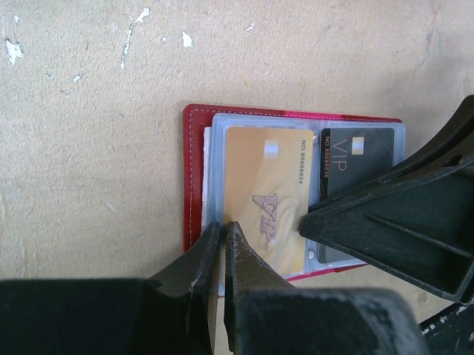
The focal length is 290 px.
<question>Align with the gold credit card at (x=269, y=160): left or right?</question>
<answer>right</answer>
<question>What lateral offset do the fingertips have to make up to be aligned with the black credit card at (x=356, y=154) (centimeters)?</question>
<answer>8.2 right</answer>
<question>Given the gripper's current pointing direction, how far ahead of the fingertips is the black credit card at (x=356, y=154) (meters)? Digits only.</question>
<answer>0.052</answer>
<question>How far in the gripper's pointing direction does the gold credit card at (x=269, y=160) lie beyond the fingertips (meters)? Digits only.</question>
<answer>0.029</answer>
